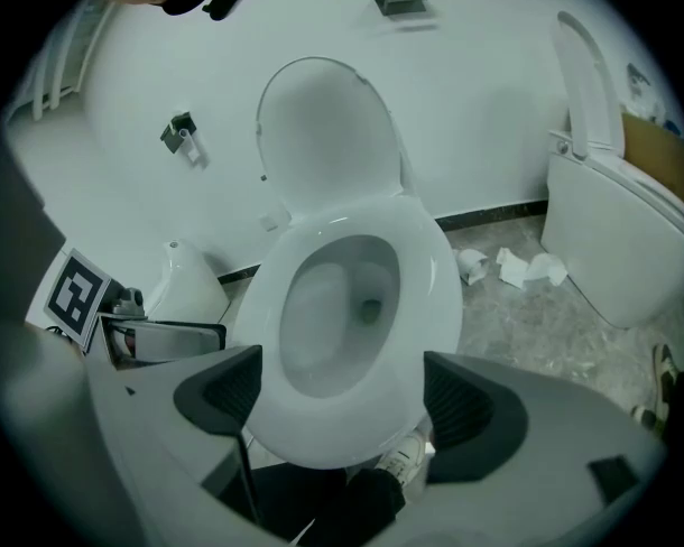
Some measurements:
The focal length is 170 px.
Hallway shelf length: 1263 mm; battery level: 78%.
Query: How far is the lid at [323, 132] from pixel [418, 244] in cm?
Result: 35.5 centimetres
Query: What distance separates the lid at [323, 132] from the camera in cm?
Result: 33.6 centimetres
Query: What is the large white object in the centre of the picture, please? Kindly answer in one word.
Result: Toilet
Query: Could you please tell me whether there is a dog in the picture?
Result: No, there is no dog in the picture.
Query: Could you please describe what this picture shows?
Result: A wrist or gripper camera looks down at an open white toilet in a room with white walls, with other bathroom fixtures and crumpled paper on the grey floor nearby.
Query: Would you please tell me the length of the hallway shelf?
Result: The hallway shelf is 1263 mm long.
